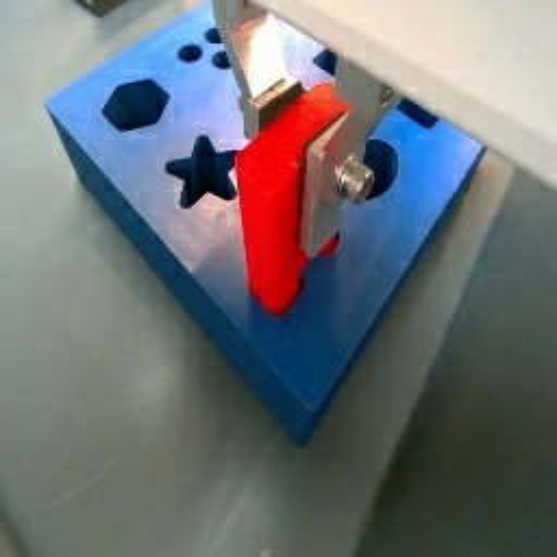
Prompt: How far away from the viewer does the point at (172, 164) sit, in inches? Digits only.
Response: 8.0

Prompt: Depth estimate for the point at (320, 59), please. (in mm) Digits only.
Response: 250

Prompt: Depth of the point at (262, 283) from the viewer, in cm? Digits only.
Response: 15.1

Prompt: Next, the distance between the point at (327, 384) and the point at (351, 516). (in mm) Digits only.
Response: 61

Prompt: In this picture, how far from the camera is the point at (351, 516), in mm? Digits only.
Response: 170

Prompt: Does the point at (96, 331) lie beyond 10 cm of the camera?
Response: yes

